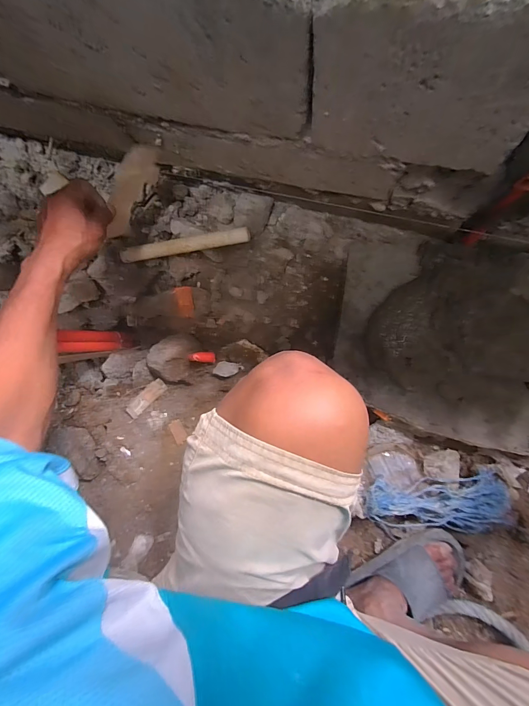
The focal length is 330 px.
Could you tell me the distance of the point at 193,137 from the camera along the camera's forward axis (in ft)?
1.595

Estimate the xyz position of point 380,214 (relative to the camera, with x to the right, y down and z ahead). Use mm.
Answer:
(198, -236, 570)

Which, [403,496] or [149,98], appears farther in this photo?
[403,496]

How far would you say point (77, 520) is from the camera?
0.255 metres

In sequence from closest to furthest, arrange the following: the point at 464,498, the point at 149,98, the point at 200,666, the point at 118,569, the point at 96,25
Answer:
the point at 200,666
the point at 96,25
the point at 149,98
the point at 464,498
the point at 118,569

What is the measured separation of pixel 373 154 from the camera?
1.343 ft

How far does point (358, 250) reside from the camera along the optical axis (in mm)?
645

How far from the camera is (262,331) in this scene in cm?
68.4

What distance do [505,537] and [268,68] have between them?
32.05 inches

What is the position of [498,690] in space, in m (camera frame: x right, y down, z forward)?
(0.232, 0.335, 0.331)

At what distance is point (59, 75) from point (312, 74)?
309 millimetres

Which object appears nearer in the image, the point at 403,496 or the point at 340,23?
the point at 340,23

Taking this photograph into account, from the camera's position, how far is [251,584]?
299 millimetres

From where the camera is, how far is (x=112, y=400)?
28.37 inches

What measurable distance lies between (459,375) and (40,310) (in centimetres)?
64.3

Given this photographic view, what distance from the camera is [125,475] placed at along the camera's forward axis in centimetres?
69.1

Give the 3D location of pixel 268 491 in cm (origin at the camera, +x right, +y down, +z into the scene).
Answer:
(0.3, 10.8, 26.1)

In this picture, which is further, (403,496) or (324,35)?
(403,496)

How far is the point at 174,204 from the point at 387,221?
1.277 ft

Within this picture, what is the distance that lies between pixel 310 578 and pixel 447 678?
7.17 inches

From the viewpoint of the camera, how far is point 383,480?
2.017 ft

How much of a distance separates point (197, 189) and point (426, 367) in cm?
53.7

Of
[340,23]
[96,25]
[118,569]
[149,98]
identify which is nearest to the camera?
[340,23]
